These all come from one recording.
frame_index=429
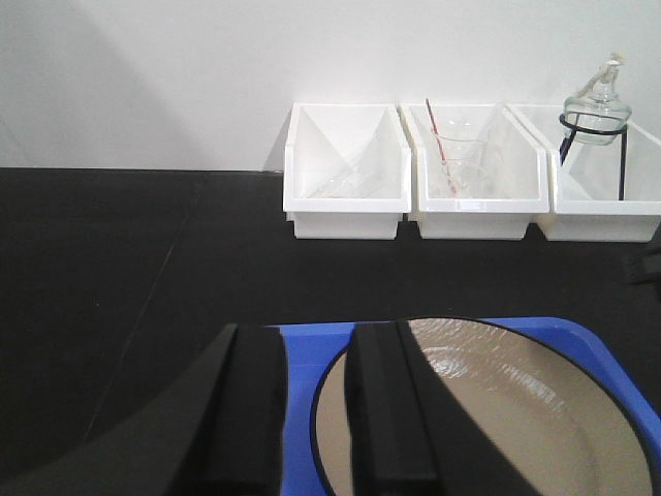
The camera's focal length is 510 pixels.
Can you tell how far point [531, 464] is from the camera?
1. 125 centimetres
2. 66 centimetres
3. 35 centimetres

3

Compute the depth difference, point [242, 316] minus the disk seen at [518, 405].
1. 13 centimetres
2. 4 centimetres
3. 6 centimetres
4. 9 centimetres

1

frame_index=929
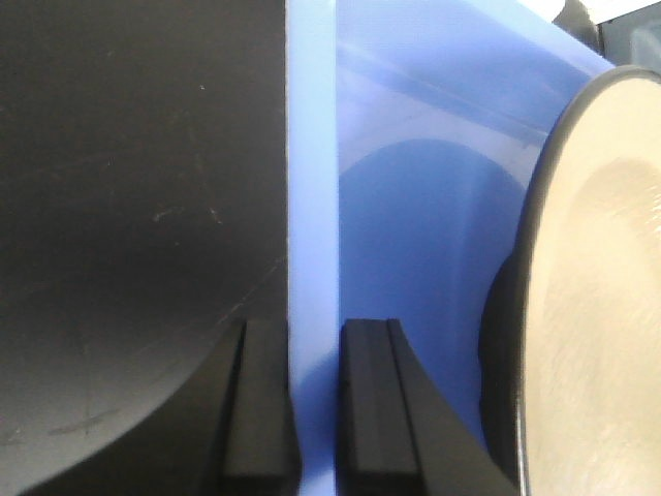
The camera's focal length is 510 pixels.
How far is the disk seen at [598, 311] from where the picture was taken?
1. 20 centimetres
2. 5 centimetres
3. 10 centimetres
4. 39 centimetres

1

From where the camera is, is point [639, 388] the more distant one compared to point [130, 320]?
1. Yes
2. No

2

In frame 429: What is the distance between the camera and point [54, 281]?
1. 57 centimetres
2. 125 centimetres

1

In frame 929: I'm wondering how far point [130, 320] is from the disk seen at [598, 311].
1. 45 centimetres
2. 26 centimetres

2

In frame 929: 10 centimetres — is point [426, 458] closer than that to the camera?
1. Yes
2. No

1

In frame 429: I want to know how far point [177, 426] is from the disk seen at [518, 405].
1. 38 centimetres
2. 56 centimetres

1

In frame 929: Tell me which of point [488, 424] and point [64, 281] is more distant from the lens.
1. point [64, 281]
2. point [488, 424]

1

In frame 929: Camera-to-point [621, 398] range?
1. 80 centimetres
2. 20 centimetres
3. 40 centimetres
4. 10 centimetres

2

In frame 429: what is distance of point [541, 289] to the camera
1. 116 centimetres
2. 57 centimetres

2

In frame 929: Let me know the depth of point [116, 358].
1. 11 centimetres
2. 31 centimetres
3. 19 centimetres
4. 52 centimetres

2

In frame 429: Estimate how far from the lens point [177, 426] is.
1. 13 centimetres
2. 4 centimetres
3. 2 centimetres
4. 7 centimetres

4

